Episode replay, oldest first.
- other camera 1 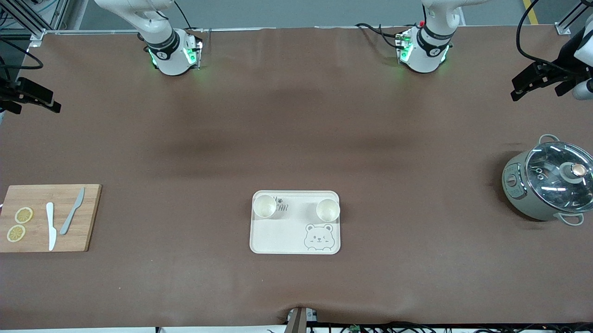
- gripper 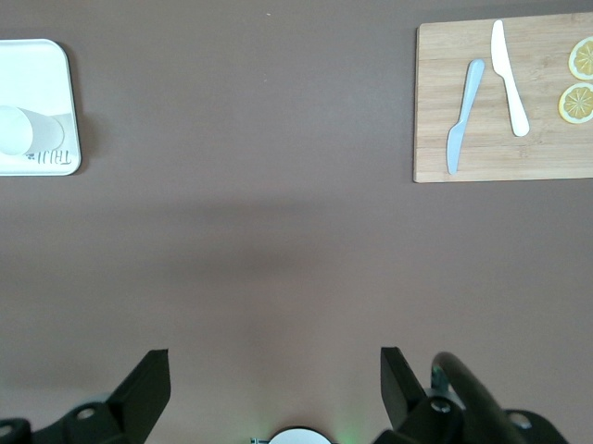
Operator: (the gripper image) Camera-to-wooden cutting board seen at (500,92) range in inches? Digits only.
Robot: 21.4
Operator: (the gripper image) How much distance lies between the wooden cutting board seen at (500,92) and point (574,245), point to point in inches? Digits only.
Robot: 11.2
